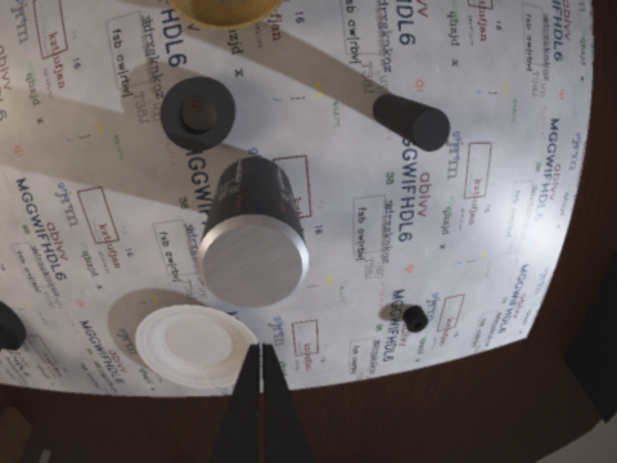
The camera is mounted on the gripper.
For the cylinder near [413, 121], give the up-or-down offset from the gripper's boresight in the wrist image. Round it. Go 7 cm up.
how much further forward from fingertips to the roll of tape near [185, 131]
Round it. Something like 17 cm.
Work out how far the cylinder near [413, 121] is from the camera's viewpoint. Round it. About 19 cm.
How much space is there between your fingertips and the gear near [415, 319]? Round it. Distance is 29 cm.
how far is the can near [252, 237] in front of gripper along the direction its pointing
Round it. Around 7 cm to go.
